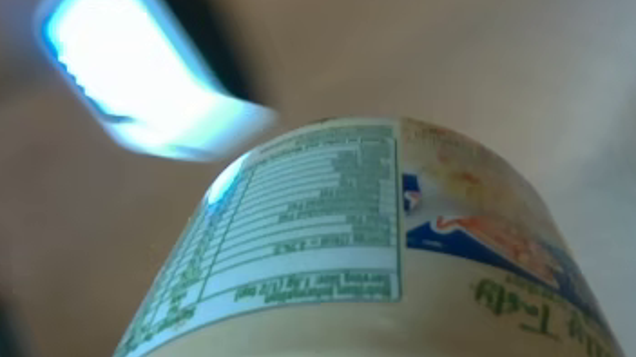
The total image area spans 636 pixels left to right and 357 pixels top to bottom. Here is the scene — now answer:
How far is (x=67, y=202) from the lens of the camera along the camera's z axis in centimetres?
68.5

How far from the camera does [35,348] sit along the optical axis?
2.458 ft

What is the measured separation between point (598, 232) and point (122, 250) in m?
0.471

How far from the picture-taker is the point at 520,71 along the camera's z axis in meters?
0.335

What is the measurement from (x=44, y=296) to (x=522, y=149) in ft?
2.046

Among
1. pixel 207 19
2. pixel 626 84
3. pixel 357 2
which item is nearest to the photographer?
pixel 626 84

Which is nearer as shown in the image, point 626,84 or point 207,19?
point 626,84

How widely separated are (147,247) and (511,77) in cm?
39.5

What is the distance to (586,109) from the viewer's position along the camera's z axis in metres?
0.312

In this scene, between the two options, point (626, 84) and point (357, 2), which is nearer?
point (626, 84)

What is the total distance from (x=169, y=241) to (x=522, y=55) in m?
0.370

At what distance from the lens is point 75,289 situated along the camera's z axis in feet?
2.251

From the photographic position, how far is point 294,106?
1.487ft

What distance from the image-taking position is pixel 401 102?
1.279 ft

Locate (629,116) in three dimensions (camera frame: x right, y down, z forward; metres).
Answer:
(0.164, -0.033, 0.297)

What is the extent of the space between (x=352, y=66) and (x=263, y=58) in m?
0.087

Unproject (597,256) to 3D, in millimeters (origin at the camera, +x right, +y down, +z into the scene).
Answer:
(155, 43, 310)

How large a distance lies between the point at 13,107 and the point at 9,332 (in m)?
0.264

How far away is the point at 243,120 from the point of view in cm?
42.3

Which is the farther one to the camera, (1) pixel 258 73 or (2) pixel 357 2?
(1) pixel 258 73

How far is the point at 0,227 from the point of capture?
0.802 meters

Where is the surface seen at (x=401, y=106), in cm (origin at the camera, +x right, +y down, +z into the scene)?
(5.6, -4.7, 39.0)

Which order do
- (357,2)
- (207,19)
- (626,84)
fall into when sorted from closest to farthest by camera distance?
(626,84), (357,2), (207,19)
